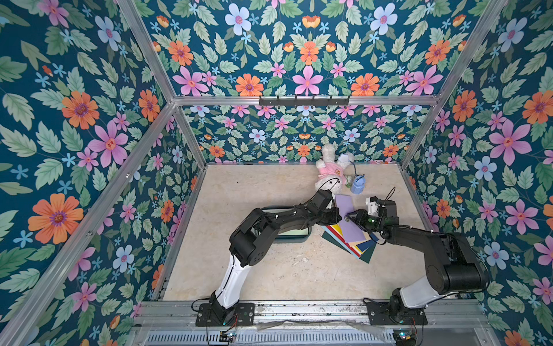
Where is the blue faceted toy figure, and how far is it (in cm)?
(359, 181), 103.0 cm
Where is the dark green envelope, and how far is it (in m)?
(366, 257), 0.887 m
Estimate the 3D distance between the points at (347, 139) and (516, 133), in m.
0.639
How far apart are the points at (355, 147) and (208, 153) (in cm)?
83.8
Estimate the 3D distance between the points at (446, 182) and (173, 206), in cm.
126.0
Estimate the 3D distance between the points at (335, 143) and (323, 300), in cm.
76.3
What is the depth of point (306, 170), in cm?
118.8
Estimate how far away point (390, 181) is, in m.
1.155
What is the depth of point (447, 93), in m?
0.904
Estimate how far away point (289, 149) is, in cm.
119.7
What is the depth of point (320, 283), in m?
0.825
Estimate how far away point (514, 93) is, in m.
0.649
